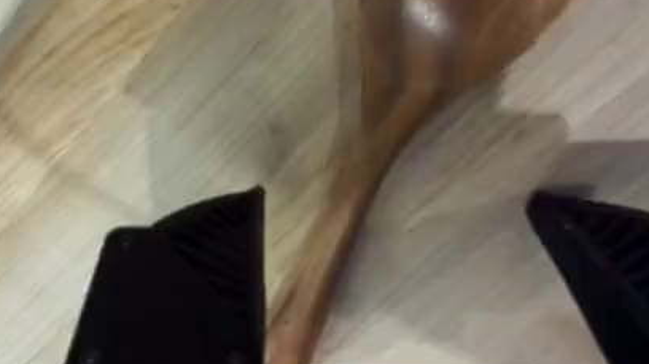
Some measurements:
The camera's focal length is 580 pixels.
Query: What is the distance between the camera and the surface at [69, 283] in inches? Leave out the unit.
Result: 9.2
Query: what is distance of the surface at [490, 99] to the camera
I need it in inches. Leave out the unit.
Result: 7.9
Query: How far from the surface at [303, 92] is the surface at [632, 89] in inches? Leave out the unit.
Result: 4.2
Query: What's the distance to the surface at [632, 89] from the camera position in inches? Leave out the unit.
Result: 7.9
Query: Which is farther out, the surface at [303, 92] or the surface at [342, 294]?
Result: surface at [342, 294]
